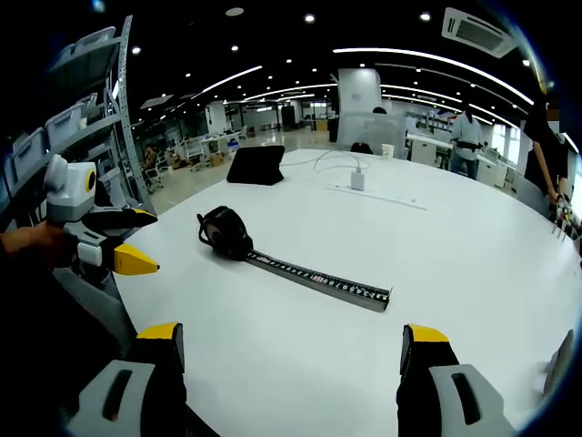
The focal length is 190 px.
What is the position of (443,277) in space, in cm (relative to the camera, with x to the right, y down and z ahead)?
(24.6, 7.4, 24.0)

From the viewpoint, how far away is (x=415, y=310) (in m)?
0.204

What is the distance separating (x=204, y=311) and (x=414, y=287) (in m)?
0.307

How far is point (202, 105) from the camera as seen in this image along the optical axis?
4534mm

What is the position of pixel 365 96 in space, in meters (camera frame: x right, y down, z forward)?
(1.925, -3.612, 3.968)

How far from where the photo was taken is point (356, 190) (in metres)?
0.531

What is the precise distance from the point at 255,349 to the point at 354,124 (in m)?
1.266

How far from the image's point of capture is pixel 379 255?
302 millimetres

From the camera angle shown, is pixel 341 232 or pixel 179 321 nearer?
pixel 179 321

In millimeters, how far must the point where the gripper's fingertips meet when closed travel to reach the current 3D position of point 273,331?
106

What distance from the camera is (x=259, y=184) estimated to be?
0.641 metres

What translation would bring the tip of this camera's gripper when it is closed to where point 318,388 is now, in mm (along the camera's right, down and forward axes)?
(22, 96, 21)

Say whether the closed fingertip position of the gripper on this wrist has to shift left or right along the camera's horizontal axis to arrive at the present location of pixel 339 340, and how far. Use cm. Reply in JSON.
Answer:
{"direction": "right", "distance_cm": 4.9}

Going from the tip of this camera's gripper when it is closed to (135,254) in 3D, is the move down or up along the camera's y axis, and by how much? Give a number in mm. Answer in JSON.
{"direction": "up", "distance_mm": 41}

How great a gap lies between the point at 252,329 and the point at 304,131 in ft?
18.835

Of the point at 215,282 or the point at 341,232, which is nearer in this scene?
the point at 215,282

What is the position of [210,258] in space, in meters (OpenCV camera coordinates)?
(-0.155, 0.049, 0.336)

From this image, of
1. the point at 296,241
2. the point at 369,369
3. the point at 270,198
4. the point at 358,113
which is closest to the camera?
the point at 369,369

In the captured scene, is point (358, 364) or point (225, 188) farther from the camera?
point (225, 188)

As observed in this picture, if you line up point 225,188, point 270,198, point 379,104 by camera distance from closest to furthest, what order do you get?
point 270,198, point 225,188, point 379,104

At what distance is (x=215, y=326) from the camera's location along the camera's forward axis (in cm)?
21.7

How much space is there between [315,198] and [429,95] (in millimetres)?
6882

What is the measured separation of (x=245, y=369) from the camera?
6.64 inches

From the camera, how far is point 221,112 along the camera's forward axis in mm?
4728

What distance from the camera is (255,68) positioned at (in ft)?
11.142

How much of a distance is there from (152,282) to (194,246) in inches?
4.83

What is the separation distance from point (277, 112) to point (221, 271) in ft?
18.939
